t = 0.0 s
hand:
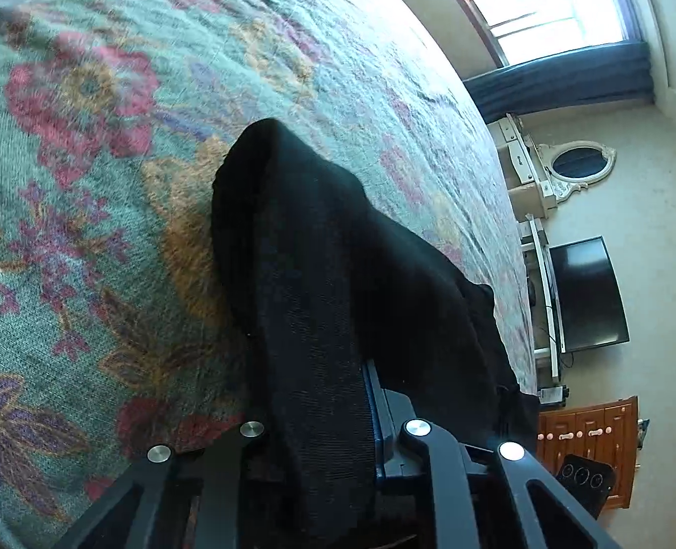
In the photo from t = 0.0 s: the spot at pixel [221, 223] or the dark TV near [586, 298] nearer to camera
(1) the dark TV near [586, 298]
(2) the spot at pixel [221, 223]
(2)
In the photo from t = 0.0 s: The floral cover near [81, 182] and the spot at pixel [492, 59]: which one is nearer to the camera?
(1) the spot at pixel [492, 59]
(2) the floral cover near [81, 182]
(2)
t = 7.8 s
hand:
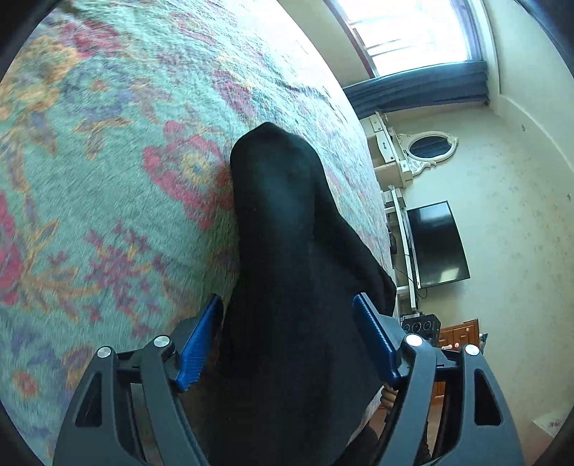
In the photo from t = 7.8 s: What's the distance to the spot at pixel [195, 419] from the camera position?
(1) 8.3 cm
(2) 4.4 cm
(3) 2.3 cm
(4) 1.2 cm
(1)
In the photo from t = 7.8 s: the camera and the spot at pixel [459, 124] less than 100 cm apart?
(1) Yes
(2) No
(2)
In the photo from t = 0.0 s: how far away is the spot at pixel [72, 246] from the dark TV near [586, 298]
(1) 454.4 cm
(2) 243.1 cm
(2)
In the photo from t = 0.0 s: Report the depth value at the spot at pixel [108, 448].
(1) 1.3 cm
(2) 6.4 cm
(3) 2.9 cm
(2)
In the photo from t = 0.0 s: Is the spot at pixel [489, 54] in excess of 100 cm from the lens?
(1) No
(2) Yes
(2)
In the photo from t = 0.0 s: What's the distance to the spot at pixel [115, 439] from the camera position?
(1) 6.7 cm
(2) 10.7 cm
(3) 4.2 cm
(1)
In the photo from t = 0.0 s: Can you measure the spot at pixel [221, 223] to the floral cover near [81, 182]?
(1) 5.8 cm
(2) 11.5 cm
(1)
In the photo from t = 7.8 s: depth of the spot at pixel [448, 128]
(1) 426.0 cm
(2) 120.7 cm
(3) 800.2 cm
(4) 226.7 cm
(4)
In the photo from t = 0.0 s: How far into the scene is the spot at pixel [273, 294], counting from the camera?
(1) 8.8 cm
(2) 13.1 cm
(1)
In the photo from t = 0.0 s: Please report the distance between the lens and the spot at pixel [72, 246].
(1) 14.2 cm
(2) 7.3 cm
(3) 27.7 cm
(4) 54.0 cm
(2)
